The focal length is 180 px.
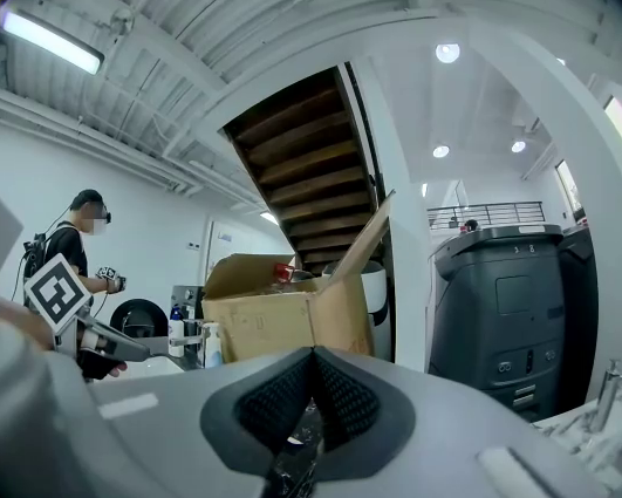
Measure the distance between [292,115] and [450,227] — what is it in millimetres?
5434

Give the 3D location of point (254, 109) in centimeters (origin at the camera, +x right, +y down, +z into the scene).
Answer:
(-54.6, -136.0, 145.9)

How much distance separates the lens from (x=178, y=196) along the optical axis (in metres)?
2.284

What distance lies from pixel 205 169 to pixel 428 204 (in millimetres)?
5906

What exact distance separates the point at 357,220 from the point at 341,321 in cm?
174.4

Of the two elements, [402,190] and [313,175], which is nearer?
[402,190]

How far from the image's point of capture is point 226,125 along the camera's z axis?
1.567 m

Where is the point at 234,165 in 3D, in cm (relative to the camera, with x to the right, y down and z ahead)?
(-100.7, -111.3, 216.6)

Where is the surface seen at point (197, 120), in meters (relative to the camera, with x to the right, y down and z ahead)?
(-1.054, -1.216, 1.307)

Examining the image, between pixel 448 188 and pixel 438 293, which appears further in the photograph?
pixel 448 188

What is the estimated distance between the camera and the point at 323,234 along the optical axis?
2.392 meters

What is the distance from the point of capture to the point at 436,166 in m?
4.222

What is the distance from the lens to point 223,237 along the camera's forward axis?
9.697 feet

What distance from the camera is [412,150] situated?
370.6 cm

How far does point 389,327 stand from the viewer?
1.169m

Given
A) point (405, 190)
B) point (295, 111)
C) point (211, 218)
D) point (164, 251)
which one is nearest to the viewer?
point (405, 190)

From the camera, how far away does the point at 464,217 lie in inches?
159.63

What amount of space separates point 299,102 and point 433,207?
5438mm

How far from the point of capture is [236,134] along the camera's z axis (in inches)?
64.90

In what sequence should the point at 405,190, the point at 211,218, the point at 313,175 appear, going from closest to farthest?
the point at 405,190 → the point at 313,175 → the point at 211,218

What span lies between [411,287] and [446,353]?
37.7 cm

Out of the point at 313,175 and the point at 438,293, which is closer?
the point at 438,293

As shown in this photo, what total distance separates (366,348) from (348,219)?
1693 millimetres
